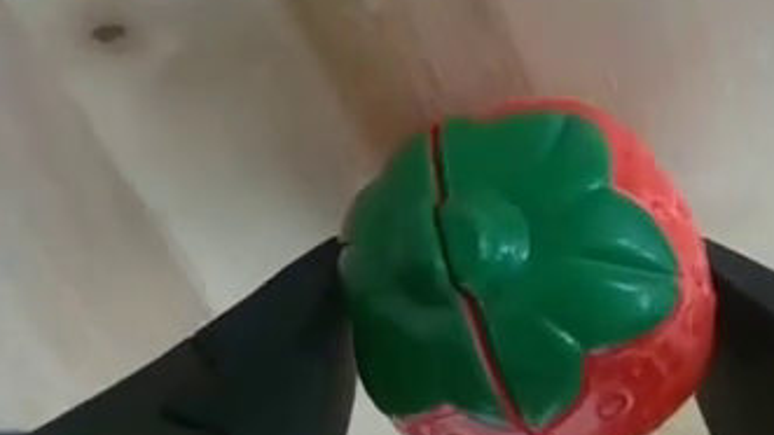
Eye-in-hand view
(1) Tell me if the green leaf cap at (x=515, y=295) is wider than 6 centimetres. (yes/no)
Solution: No.
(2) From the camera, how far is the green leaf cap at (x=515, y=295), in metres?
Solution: 0.079
